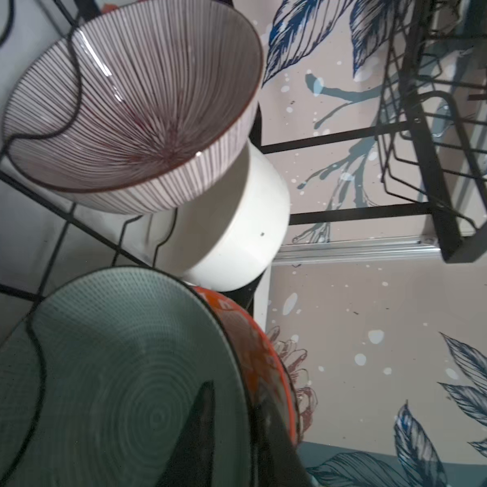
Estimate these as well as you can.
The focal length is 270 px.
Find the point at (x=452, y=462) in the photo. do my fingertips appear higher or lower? Higher
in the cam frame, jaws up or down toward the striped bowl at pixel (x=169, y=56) up
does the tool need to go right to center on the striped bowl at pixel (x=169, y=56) Nope
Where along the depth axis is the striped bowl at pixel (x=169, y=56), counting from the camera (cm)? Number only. 14.9
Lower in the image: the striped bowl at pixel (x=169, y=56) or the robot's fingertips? The robot's fingertips
